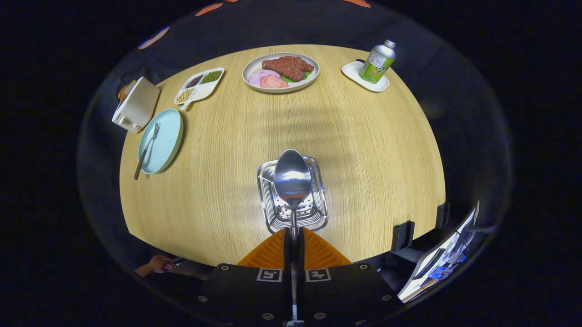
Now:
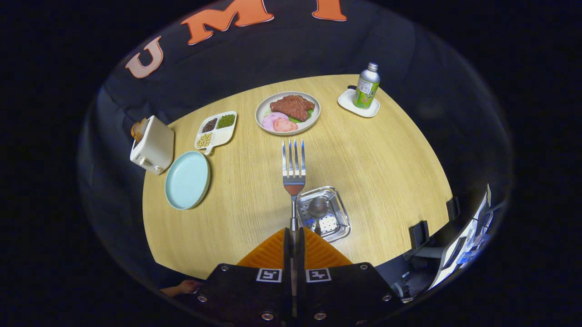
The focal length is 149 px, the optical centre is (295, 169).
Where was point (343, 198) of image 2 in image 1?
[325, 176]
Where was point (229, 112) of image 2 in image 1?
[217, 69]
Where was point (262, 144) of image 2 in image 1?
[243, 100]
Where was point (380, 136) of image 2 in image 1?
[383, 113]
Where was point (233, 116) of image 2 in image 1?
[220, 72]
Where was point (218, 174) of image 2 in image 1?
[190, 131]
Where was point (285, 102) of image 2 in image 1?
[280, 61]
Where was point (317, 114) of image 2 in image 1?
[313, 76]
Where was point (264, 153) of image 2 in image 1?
[244, 110]
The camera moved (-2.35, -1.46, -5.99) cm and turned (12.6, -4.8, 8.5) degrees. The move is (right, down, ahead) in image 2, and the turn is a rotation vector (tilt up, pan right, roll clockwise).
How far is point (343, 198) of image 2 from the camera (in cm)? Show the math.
In image 1: (325, 176)
Lens distortion: too large to triangulate
Depth by eye ≈ 31.9 cm
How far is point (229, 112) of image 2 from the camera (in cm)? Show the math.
In image 1: (217, 69)
Lens distortion: too large to triangulate
Depth by eye ≈ 48.0 cm
